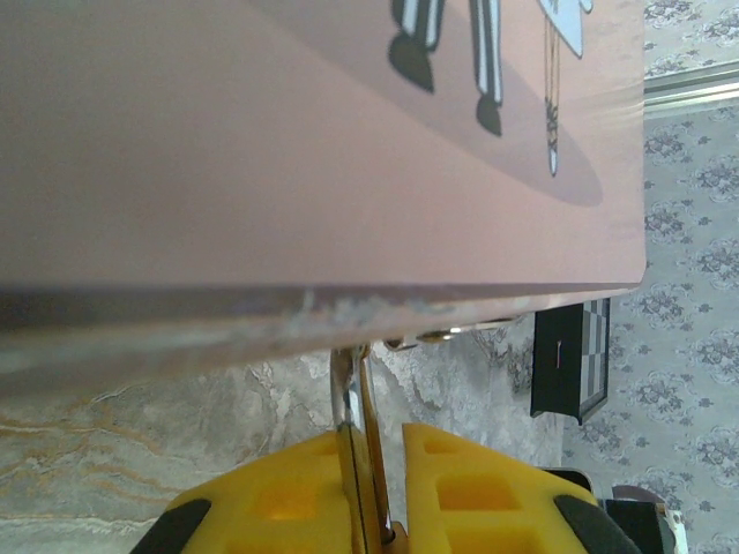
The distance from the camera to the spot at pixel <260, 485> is 6.6 centimeters.
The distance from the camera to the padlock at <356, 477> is 6.6 centimeters.
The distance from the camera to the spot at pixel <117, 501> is 10.3 centimeters.
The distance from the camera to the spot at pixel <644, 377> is 57.9 centimeters.
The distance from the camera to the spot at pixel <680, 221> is 60.0 centimeters.
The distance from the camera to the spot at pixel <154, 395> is 11.0 centimeters.
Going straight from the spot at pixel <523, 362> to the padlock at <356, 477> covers 34.3 centimeters.
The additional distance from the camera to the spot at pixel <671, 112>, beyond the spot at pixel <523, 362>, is 25.0 centimeters.
